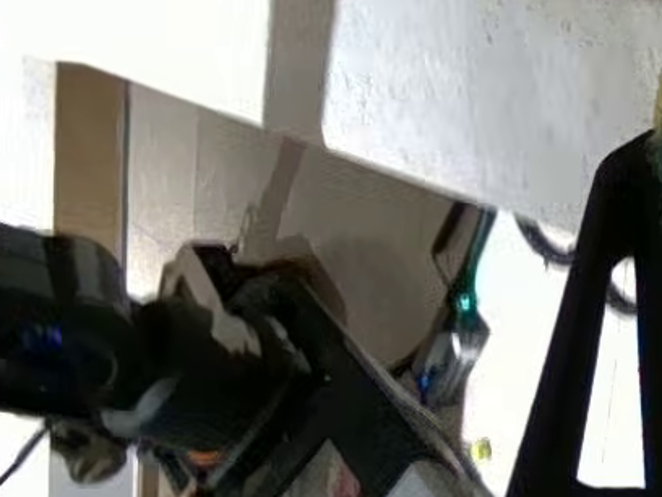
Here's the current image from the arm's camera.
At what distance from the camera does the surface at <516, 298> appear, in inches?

71.7

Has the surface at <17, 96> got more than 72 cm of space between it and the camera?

Yes.

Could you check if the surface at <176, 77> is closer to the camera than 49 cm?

No.

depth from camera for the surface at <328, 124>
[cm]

60.7

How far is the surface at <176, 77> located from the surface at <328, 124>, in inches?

9.4

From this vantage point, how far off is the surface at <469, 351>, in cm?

193.3

